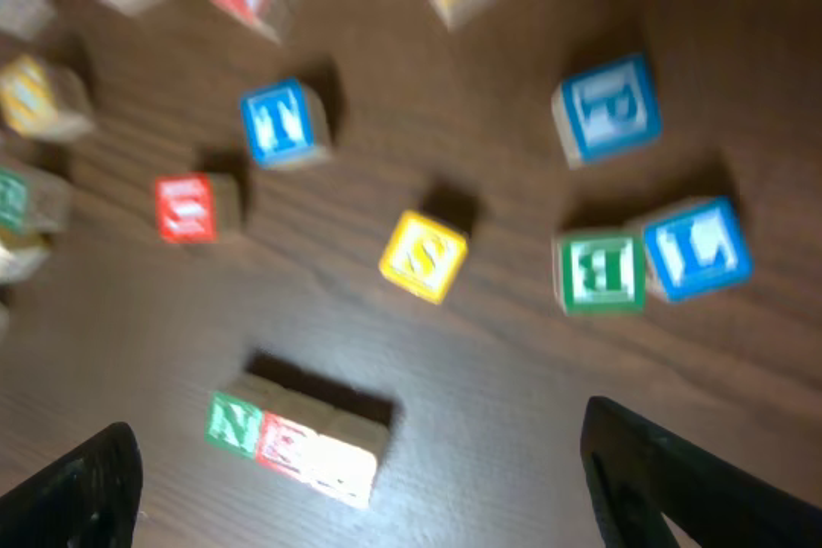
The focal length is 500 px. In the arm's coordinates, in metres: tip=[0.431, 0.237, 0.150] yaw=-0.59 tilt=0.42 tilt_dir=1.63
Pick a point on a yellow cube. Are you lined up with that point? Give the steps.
Yellow cube: at (426, 250)
Going straight down, the gripper lands at: (431, 312)
Gap right in the picture ≈ 0.001 m
Gap up in the picture ≈ 0.033 m
Picture right, in the arm's axes = (cos(yaw), sin(yaw)) = (cos(-0.59), sin(-0.59)) = (0.831, -0.556)
Picture up, in the arm's axes = (-sin(yaw), cos(yaw)) = (0.556, 0.831)
Move = gap right × picture right + gap up × picture up = 0.001 × (0.831, -0.556) + 0.033 × (0.556, 0.831) = (0.019, 0.027) m
Goal = tip + move = (0.431, 0.237) + (0.019, 0.027) = (0.450, 0.264) m
Length of the move = √(0.019² + 0.027²) = 0.033 m
Lined up (within 0.02 m)? 0.033 ≥ 0.02, so no
